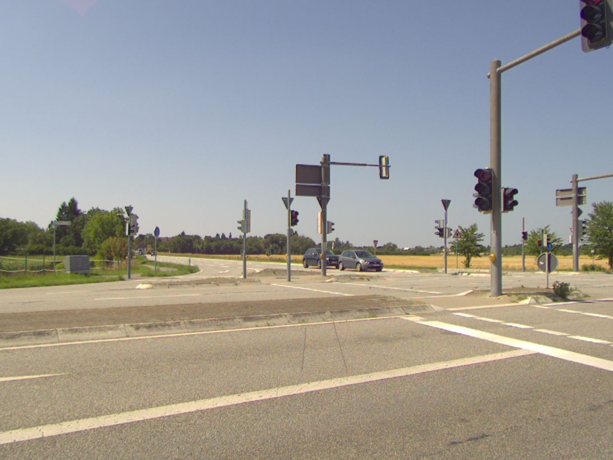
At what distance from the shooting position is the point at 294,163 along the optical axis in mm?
29366

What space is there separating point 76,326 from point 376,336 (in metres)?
4.41

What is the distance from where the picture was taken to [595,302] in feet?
44.9

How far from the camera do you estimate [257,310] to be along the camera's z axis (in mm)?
9427

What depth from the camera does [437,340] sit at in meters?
8.10

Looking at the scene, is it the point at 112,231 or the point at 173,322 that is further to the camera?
the point at 112,231

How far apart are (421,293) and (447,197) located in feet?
74.6

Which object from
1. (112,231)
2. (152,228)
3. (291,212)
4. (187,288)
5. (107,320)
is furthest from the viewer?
(112,231)

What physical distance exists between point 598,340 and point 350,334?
3.56m

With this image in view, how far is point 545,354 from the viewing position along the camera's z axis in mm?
7176

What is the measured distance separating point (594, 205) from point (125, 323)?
6718cm

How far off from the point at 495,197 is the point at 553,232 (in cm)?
5518

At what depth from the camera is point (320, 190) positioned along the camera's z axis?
97.3 feet

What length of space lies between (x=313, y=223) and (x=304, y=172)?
2742 millimetres

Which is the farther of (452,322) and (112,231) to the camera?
(112,231)

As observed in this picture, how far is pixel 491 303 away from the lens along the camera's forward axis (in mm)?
13009

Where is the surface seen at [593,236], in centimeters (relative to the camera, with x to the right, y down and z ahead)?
(3251, 71, 6552)

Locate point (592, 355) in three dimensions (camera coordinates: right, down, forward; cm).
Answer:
(361, 153, 728)

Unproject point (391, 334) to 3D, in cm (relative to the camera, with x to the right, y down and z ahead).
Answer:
(127, 153, 838)

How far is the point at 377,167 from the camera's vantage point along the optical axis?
3310 centimetres

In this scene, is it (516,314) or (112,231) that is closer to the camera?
(516,314)

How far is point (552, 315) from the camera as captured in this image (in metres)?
11.1

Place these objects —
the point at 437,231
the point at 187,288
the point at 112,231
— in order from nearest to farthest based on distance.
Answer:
1. the point at 187,288
2. the point at 437,231
3. the point at 112,231
